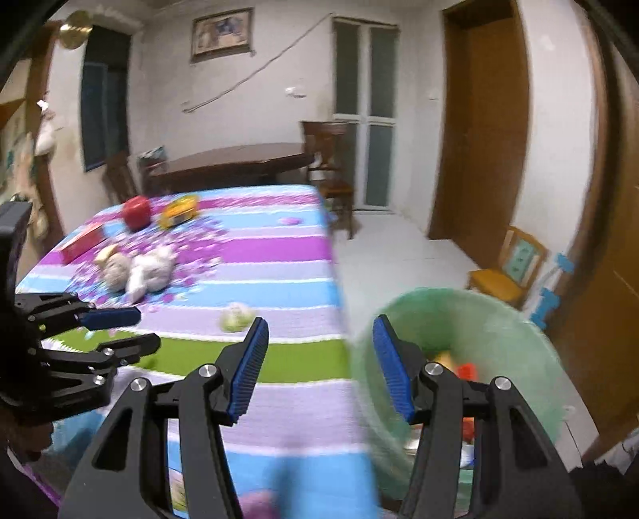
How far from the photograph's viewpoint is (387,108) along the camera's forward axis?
1.936m

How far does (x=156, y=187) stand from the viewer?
1.041 m

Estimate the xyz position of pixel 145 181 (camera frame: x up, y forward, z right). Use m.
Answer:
(0.766, 1.725, -1.611)

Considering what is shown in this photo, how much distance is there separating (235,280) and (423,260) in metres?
1.625

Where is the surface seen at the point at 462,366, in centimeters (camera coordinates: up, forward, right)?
(-13.2, 26.2, 18.3)

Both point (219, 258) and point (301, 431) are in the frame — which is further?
point (219, 258)

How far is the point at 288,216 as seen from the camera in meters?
0.456

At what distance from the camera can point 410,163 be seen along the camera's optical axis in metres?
2.172

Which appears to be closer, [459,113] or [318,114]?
[459,113]

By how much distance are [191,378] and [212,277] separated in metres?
0.238

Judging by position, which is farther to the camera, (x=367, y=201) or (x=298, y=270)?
(x=367, y=201)

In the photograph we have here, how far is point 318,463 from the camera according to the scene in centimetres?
12.1

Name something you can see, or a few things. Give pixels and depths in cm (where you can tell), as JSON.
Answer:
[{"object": "small wooden chair", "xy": [515, 267], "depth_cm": 96.8}, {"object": "red box", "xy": [82, 241]}, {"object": "dark table", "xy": [236, 159], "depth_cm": 111.0}, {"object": "green-lined trash bin", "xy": [499, 319], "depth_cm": 24.2}]

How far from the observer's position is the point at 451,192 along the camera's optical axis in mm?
1740

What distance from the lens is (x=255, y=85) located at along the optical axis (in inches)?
66.25

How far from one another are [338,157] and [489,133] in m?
1.296

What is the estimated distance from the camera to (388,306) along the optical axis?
258 millimetres

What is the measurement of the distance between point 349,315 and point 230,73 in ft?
7.272
